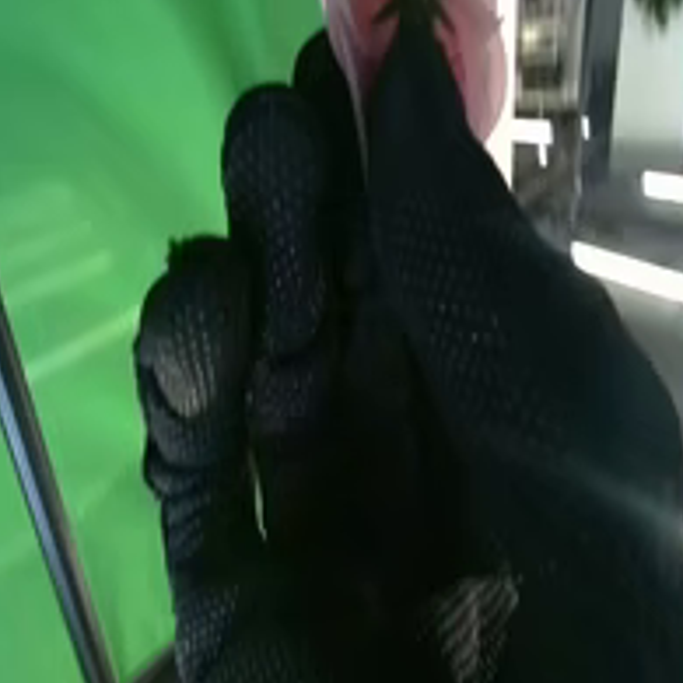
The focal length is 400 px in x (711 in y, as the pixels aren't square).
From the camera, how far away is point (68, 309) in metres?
0.948

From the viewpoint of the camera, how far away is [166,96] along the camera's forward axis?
1.023 meters

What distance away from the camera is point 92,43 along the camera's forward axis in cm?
91.8

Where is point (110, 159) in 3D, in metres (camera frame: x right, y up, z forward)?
(-0.559, 0.248, 0.965)

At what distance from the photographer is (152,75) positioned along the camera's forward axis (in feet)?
3.273

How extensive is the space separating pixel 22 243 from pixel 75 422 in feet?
0.855

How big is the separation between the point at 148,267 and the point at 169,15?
1.192 feet

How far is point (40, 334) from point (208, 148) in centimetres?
47.7

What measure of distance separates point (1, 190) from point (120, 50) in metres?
0.306

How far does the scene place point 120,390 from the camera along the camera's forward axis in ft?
3.428

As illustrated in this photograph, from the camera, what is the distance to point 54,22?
2.859 ft

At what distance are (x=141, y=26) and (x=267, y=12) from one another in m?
0.351

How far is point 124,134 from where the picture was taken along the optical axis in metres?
0.977

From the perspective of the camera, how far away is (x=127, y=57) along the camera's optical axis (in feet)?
3.158

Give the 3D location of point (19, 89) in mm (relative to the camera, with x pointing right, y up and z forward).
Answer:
(-683, 301, 849)

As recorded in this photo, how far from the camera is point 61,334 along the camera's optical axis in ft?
3.102

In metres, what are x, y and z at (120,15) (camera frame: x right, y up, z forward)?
(-0.521, 0.432, 0.944)

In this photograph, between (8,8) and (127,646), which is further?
(127,646)

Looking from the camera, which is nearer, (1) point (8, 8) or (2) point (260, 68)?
(1) point (8, 8)

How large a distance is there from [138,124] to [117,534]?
0.620 metres
